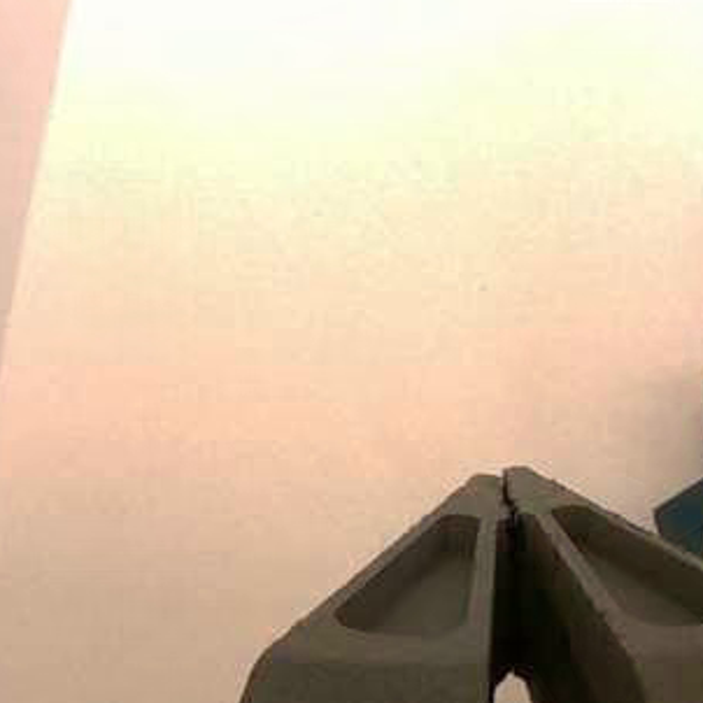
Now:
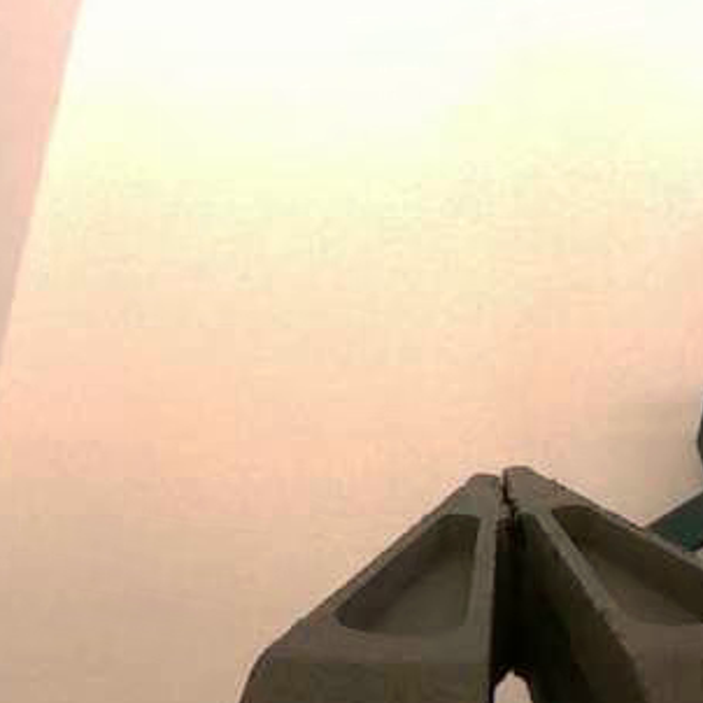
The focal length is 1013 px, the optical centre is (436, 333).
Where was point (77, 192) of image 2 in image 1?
[76, 182]
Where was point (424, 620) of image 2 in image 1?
on the gripper
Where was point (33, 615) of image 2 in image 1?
[43, 608]
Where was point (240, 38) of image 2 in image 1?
[236, 22]
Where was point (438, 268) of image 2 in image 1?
[441, 251]
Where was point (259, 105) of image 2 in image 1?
[257, 90]
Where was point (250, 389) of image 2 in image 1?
[254, 378]
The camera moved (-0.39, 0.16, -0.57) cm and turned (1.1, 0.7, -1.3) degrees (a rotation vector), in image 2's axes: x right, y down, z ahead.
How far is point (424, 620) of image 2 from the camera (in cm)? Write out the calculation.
Match in image 1: it moves with the camera, so can't triangulate
Depth by eye: about 9.0 cm
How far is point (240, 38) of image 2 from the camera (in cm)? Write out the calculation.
Match in image 1: (236, 22)
Lens distortion: small
Corrected for the turn = (236, 22) rotated by (-1.1, -0.7, 1.3) degrees = (231, 38)
Shift in x = 231 - 240 = -9 px, too small to triangulate
Depth by eye: about 59.4 cm
